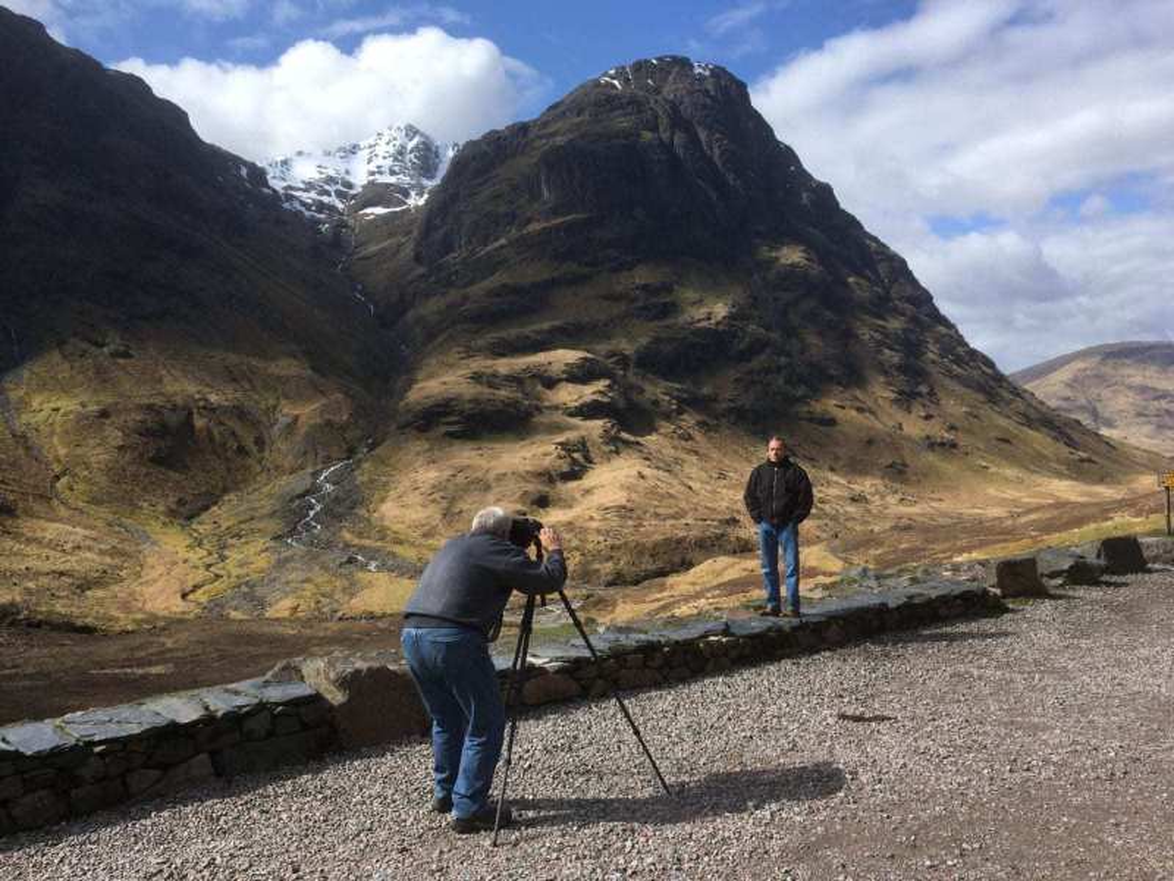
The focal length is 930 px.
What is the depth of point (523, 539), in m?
8.070
